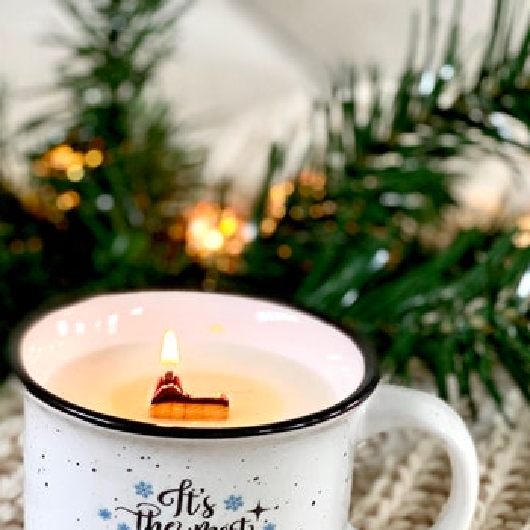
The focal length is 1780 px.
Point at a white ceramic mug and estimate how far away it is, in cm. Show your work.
Position in the image: (208, 483)
Edge pixels: (26, 461), (476, 492)
Apparent span = sqrt((476 - 26)**2 + (492 - 461)**2) = 451 px
Actual span ~ 12.2 cm
Distance = focal length * actual span / apparent span = 1780 * 12.2 / 451 = 48.2 cm
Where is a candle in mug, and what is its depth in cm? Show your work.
Position in the image: (200, 377)
Edge pixels: (52, 377), (330, 389)
Apparent span = sqrt((330 - 52)**2 + (389 - 377)**2) = 278 px
Actual span ~ 8.0 cm
Distance = focal length * actual span / apparent span = 1780 * 8.0 / 278 = 51.2 cm
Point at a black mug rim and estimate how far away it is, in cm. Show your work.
Position in the image: (190, 429)
Edge pixels: (14, 371), (374, 386)
Apparent span = sqrt((374 - 14)**2 + (386 - 371)**2) = 360 px
Actual span ~ 9.5 cm
Distance = focal length * actual span / apparent span = 1780 * 9.5 / 360 = 47.0 cm
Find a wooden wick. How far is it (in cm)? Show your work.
Position in the image: (185, 403)
Edge pixels: (153, 395), (227, 412)
Apparent span = sqrt((227 - 153)**2 + (412 - 395)**2) = 76 px
Actual span ~ 2.0 cm
Distance = focal length * actual span / apparent span = 1780 * 2.0 / 76 = 46.8 cm
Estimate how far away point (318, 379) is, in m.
0.52
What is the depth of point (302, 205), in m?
0.63
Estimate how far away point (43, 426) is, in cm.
47.8
